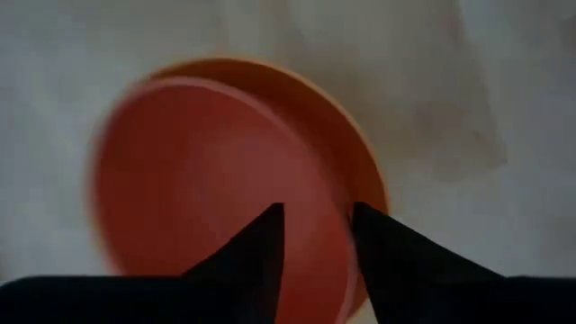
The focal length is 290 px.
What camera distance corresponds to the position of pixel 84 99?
0.23m

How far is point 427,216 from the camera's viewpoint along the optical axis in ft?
0.65

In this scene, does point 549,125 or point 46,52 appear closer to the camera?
point 549,125

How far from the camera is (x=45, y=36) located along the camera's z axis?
0.727 ft

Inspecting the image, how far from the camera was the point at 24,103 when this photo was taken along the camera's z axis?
23.5cm

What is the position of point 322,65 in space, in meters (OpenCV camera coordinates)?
(0.022, -0.066, 0.193)

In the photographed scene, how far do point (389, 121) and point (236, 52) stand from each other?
11.4cm

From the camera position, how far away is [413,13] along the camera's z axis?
0.18m

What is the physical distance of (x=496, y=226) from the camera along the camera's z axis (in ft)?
0.63

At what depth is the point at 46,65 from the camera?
0.23m

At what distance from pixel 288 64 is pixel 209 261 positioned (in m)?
0.16

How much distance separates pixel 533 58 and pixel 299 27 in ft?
0.47

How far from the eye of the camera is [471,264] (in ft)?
0.20

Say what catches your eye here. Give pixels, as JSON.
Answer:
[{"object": "red-orange bowl", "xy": [199, 180]}]

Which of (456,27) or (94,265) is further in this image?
(94,265)

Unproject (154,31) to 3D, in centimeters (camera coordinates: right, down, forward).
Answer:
(-9.8, -9.6, 20.8)

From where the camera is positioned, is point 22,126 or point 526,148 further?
point 22,126

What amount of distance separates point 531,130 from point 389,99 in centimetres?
8.9
